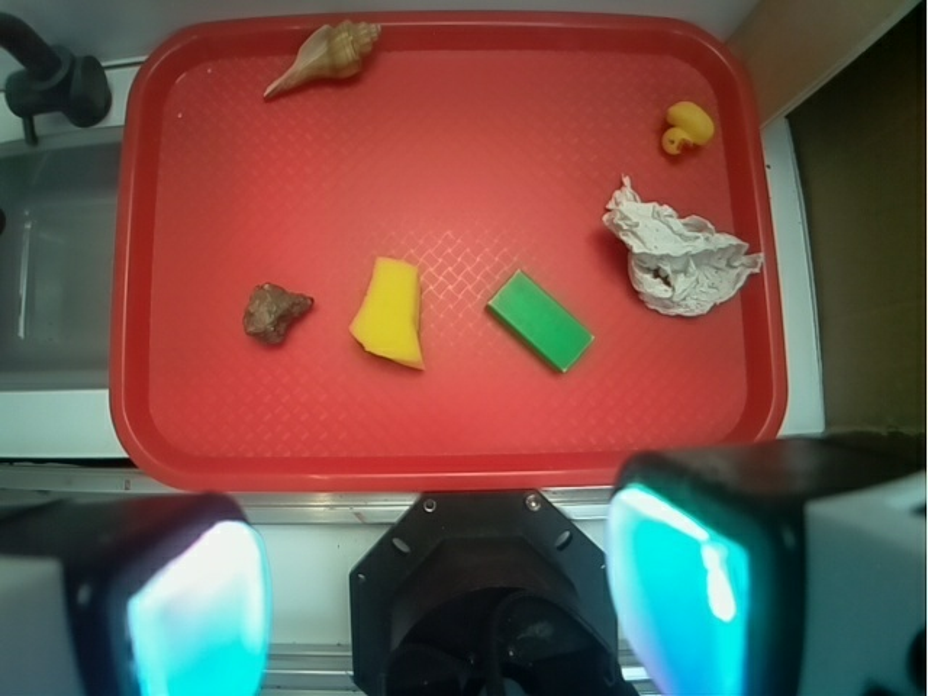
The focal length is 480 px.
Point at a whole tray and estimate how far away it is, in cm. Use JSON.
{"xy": [437, 437], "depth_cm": 28.7}
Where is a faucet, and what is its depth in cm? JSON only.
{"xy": [51, 80], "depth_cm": 27.3}
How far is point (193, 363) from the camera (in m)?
0.289
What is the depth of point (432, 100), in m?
0.304
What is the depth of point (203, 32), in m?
0.292
